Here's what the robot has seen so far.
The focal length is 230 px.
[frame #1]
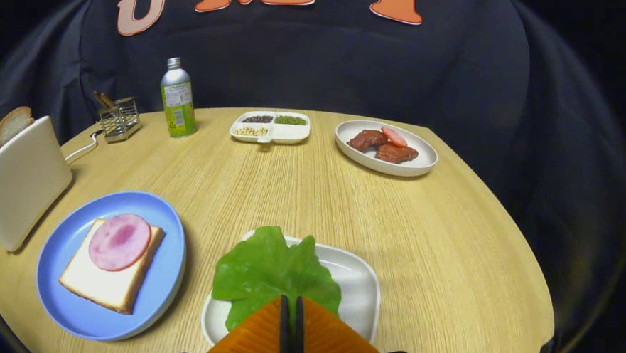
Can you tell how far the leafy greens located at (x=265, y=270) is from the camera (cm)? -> 15.0 centimeters
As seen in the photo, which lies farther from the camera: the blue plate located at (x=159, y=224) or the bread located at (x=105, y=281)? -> The blue plate
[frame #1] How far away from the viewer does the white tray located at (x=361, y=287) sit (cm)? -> 18.1 centimeters
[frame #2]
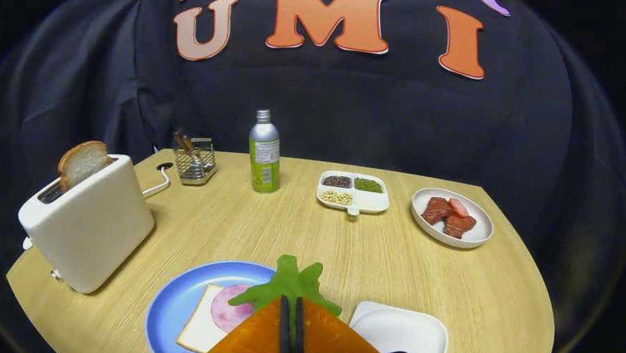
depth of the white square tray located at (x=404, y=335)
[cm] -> 20.5 centimeters
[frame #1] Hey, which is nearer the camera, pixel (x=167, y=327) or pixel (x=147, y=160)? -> Pixel (x=167, y=327)
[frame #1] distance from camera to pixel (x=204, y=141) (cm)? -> 43.3 centimeters
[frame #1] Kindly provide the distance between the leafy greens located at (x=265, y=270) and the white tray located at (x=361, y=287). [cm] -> 9.1 centimeters
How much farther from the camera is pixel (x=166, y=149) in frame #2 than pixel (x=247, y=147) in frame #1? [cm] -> 36.6 centimeters
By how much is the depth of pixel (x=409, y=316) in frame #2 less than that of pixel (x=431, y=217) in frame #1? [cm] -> 5.8 centimeters
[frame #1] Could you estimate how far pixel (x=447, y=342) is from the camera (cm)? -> 12.9 centimeters
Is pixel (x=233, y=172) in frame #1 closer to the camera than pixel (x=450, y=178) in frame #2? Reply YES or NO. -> YES
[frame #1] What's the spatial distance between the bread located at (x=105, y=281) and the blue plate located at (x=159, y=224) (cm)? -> 10.1 centimeters
